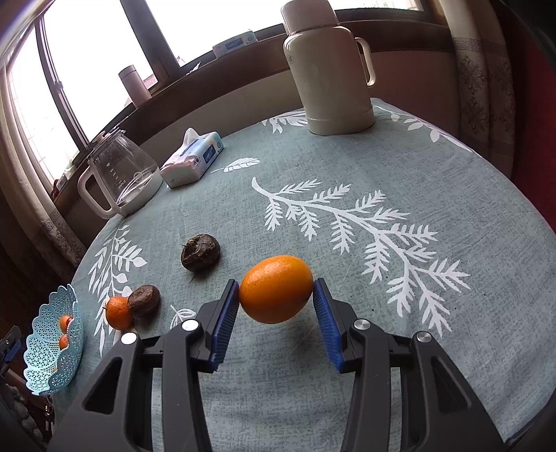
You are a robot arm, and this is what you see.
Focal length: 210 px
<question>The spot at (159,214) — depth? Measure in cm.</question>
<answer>Its depth is about 33.3 centimetres.</answer>
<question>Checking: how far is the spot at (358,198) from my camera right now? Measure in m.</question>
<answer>It's 0.199 metres away.</answer>
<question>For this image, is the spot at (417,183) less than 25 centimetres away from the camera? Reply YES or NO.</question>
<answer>YES</answer>
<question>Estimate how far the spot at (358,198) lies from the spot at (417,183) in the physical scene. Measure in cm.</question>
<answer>About 6.8 centimetres.</answer>
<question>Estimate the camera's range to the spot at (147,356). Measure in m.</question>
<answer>The spot at (147,356) sits about 0.062 metres away.</answer>
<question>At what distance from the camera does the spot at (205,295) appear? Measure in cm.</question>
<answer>Estimated at 18.5 centimetres.</answer>
